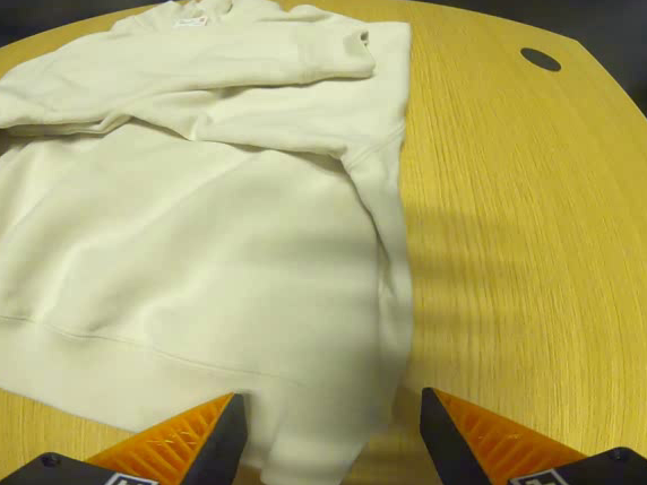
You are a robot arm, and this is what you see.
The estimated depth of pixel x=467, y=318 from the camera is 7 inches.
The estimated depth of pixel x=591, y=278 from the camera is 8 inches.
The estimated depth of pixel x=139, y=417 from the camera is 6 inches.
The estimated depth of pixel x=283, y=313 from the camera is 7 inches.
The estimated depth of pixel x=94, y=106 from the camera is 9 inches.
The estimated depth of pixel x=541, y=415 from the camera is 6 inches.
